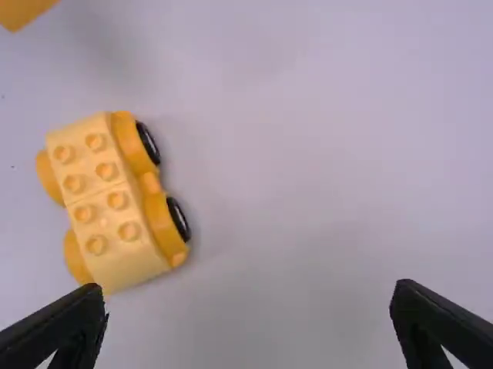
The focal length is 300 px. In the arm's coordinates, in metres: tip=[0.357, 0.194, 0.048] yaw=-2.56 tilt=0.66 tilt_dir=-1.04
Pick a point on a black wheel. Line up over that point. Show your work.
Black wheel: at (146, 137)
Where the gripper would land: (244, 276)
Offset right in the image ≈ -0.055 m
Offset up in the image ≈ 0.078 m
Image right, in the arm's axes = (cos(yaw), sin(yaw)) = (cos(-2.56), sin(-2.56)) = (-0.836, -0.549)
Image up, in the arm's axes = (-sin(yaw), cos(yaw)) = (0.549, -0.836)
Move = offset right × image right + offset up × image up = -0.055 × (-0.836, -0.549) + 0.078 × (0.549, -0.836) = (0.089, -0.035) m
Target = tip + move = (0.357, 0.194) + (0.089, -0.035) = (0.446, 0.159) m
Length of the move = √(0.089² + (-0.035)²) = 0.096 m
Lined up before moving (within 0.02 m)? 0.096 ≥ 0.02, so no
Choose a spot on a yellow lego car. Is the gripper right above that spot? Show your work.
Yellow lego car: at (98, 163)
Where the gripper would land: (244, 276)
Offset right in the image ≈ -0.072 m
Offset up in the image ≈ 0.058 m
Image right, in the arm's axes = (cos(yaw), sin(yaw)) = (cos(-2.56), sin(-2.56)) = (-0.836, -0.549)
Image up, in the arm's axes = (-sin(yaw), cos(yaw)) = (0.549, -0.836)
Move = offset right × image right + offset up × image up = -0.072 × (-0.836, -0.549) + 0.058 × (0.549, -0.836) = (0.092, -0.009) m
Target = tip + move = (0.357, 0.194) + (0.092, -0.009) = (0.449, 0.185) m
Length of the move = √(0.092² + (-0.009)²) = 0.092 m
Lined up (within 0.02 m)? 0.092 ≥ 0.02, so no
